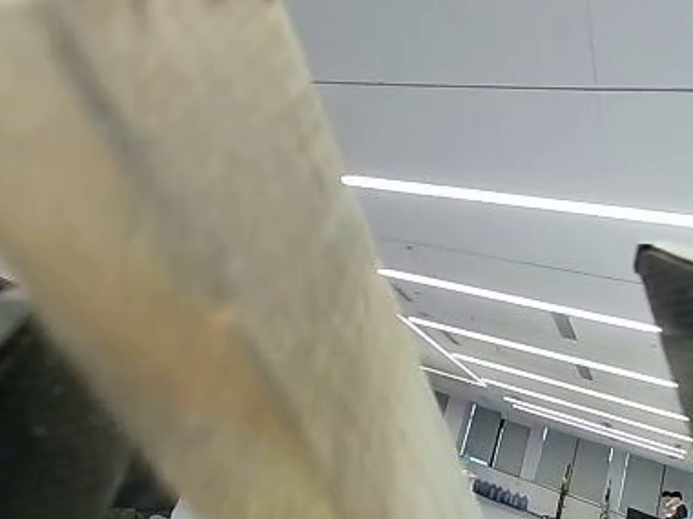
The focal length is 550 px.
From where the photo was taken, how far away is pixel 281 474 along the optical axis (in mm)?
86

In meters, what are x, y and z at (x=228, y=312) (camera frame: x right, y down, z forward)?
(-0.016, 0.007, 0.076)

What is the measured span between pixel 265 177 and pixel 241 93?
0.013 m

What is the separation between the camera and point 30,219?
63mm

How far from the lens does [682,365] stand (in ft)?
0.270

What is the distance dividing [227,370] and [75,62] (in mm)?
43

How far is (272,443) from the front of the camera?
8.4 centimetres

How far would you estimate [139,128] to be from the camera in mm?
66

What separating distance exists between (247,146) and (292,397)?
3.8cm

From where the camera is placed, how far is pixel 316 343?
9.0 cm

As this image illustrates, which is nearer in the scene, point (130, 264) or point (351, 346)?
point (130, 264)

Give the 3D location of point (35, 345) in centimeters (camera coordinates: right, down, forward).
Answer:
(-3.5, 1.0, 6.5)

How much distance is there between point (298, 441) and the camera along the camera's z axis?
0.277 ft

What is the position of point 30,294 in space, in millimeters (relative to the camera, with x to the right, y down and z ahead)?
(-38, 4, 69)

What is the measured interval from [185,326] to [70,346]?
14 millimetres

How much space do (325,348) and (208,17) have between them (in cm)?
5.4

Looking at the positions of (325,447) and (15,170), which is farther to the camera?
(325,447)

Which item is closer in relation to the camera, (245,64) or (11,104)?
(11,104)

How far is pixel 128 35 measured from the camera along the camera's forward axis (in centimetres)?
6.5

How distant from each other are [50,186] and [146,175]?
10mm

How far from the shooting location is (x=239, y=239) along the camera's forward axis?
7.8cm
